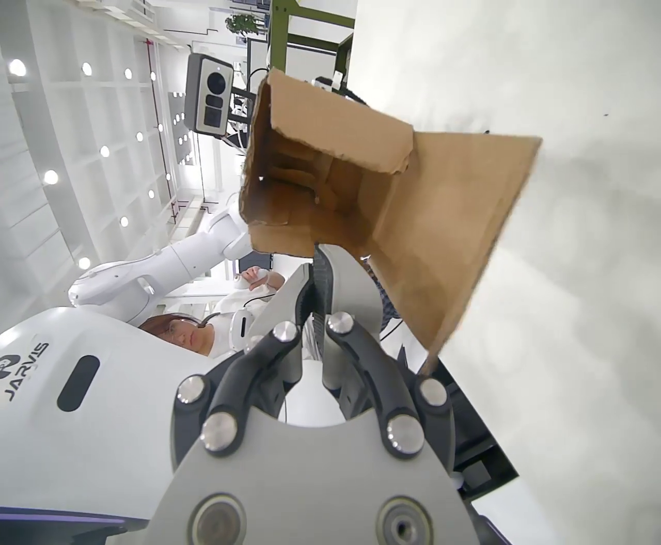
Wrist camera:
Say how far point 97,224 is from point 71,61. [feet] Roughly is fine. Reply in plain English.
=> My estimate is 8 feet.
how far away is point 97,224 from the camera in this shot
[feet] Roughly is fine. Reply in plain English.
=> 13 feet from the camera.
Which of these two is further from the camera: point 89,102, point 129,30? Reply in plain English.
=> Point 129,30, by depth.
